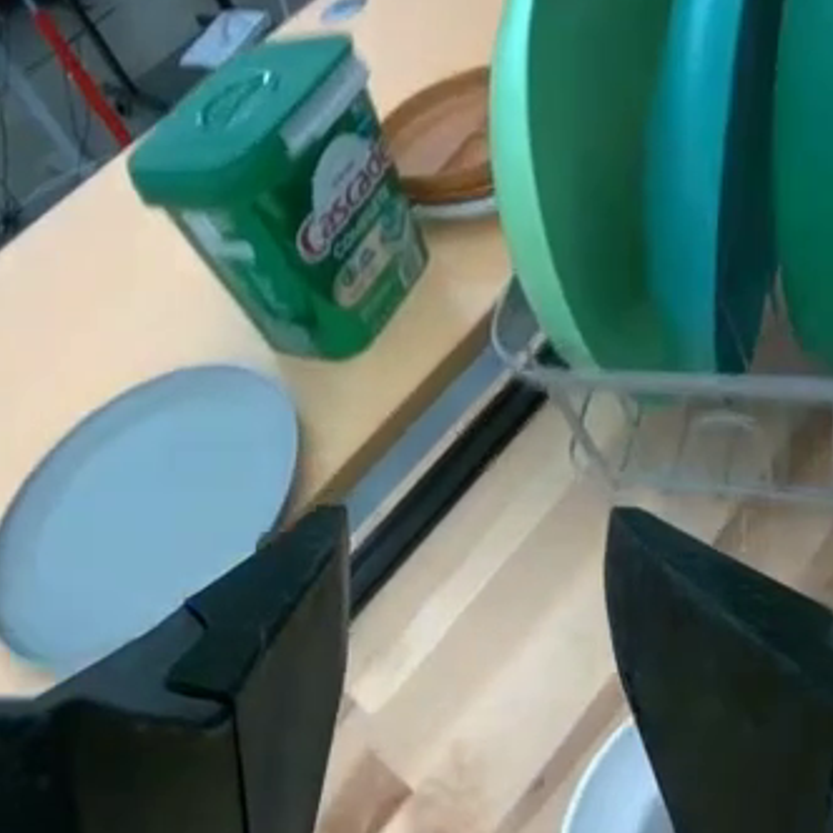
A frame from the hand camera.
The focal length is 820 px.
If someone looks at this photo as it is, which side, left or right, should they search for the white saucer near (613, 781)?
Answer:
right
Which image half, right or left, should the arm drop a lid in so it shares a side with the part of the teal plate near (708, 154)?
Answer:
right
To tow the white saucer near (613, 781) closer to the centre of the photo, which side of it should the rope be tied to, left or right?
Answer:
left
